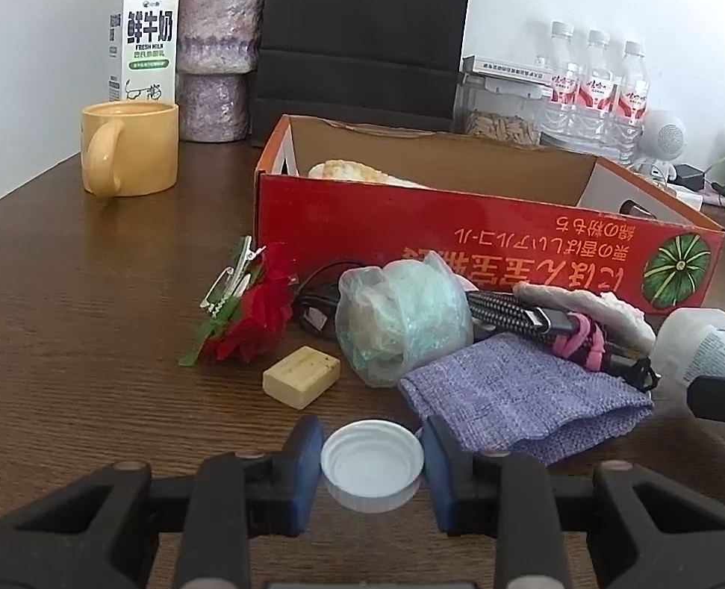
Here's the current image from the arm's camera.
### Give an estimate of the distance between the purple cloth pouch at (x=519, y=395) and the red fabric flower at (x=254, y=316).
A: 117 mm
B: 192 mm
A

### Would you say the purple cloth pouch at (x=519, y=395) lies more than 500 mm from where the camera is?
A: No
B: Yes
A

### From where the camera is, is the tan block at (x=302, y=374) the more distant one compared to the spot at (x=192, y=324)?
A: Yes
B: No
B

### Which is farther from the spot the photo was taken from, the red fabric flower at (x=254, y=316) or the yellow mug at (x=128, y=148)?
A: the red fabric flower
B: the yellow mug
B

